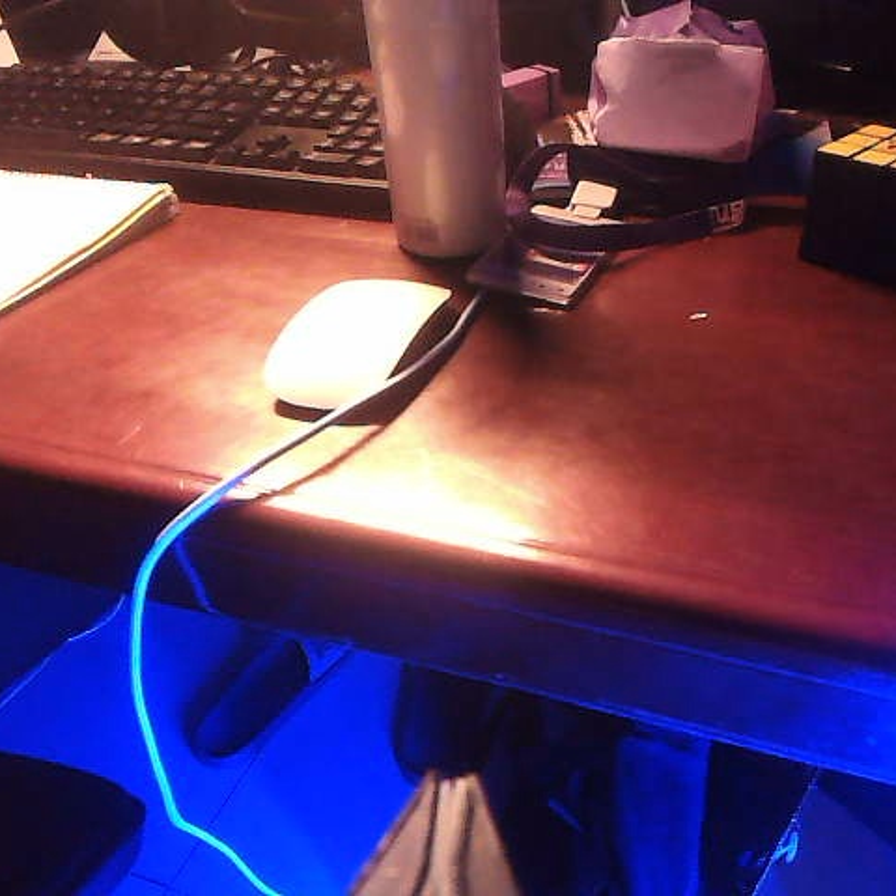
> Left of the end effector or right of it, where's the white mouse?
left
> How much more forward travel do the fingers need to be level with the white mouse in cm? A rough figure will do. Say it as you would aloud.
twenty-nine centimetres
